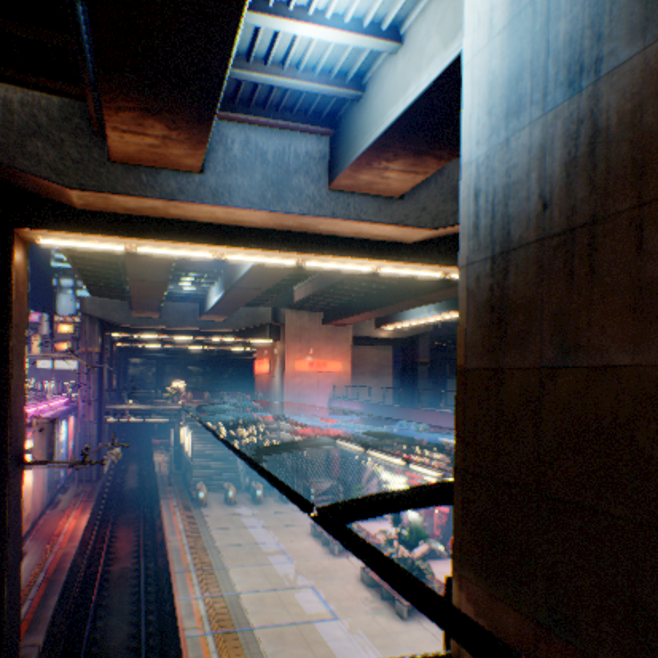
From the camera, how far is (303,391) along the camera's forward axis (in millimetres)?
45961

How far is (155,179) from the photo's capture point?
12274 mm

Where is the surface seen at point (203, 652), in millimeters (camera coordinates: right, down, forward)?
(-4051, 10405, 15109)

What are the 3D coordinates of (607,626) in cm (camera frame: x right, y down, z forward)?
(277, 300, 509)

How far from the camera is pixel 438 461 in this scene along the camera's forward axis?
25.5 metres

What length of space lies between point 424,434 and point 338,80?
10.9m

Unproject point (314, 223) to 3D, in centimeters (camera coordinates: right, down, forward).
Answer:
(-45, -277, 1416)

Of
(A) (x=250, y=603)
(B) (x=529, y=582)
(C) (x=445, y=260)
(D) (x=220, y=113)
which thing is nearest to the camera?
(B) (x=529, y=582)

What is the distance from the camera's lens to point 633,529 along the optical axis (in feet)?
16.3

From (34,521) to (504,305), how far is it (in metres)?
29.7

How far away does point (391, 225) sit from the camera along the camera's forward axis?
47.2ft

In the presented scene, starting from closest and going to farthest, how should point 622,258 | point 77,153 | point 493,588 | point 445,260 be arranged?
point 622,258 < point 493,588 < point 77,153 < point 445,260

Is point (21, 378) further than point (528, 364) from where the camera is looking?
Yes

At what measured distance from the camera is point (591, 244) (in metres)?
5.77

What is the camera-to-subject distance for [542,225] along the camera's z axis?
647 cm

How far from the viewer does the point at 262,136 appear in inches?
524

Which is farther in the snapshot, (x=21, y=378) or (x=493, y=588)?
(x=21, y=378)

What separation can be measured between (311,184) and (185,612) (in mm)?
15679

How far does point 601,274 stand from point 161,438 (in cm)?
7063

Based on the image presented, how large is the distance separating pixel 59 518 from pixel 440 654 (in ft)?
95.4

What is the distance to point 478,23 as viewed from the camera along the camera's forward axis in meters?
8.03

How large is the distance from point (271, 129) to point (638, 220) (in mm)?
10085

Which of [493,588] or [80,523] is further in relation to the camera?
[80,523]
